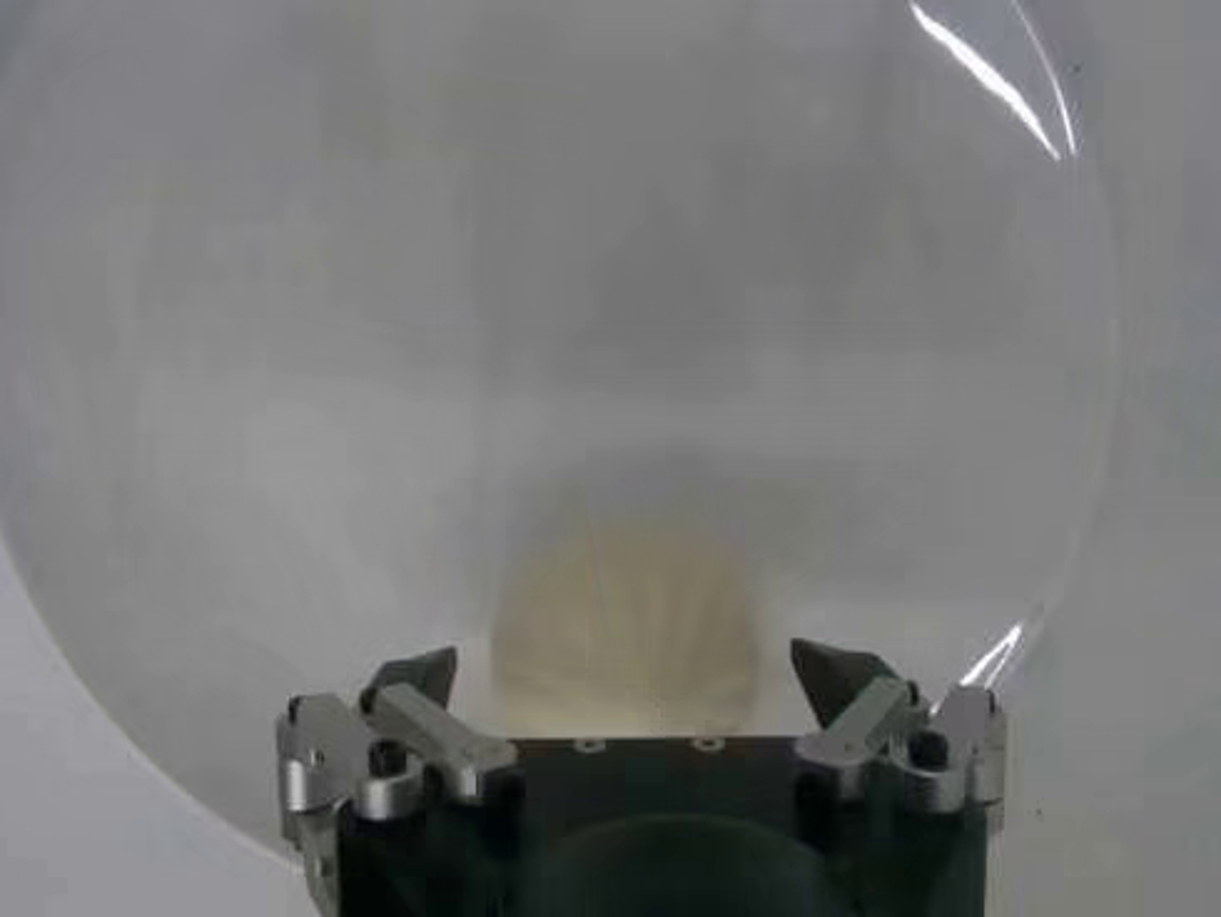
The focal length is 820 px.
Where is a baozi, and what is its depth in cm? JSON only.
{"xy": [629, 624], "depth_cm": 25.2}
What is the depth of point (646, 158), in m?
0.237
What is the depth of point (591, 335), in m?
0.241
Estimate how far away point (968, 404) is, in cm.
25.2
